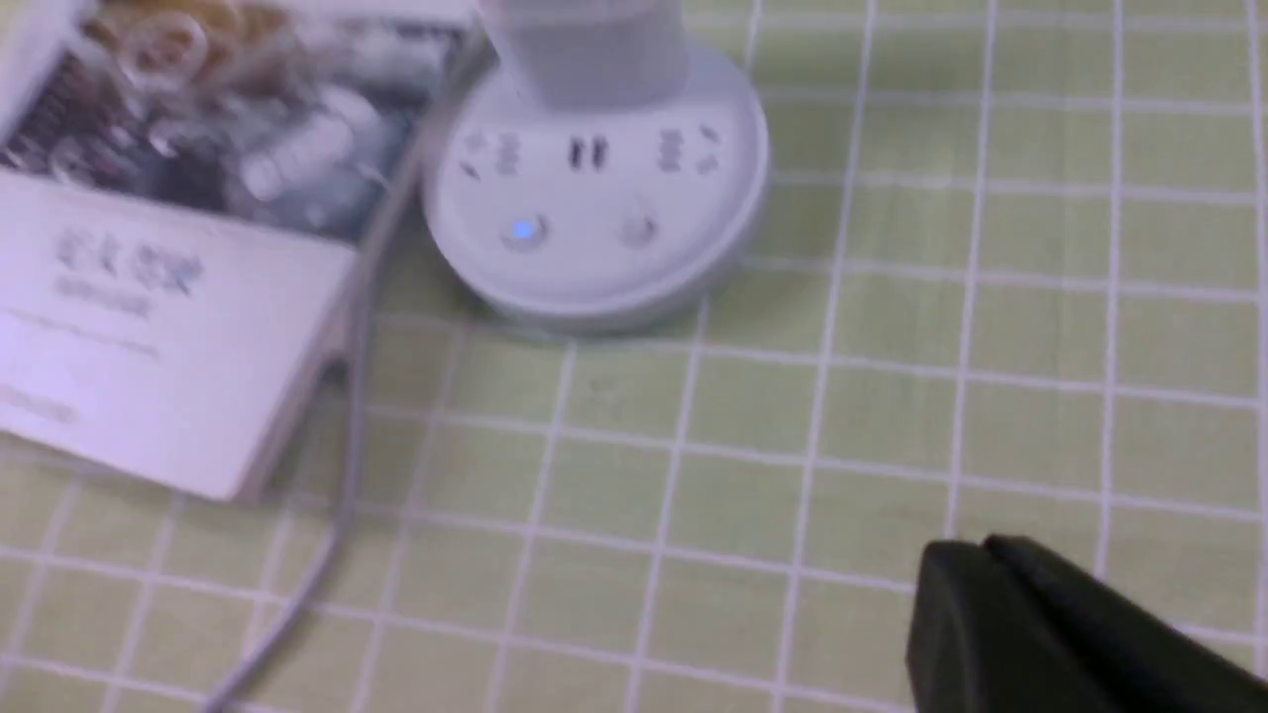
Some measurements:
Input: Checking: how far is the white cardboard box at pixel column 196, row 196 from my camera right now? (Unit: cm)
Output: 35.8 cm
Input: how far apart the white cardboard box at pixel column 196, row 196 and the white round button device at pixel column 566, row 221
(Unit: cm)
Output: 15.1 cm
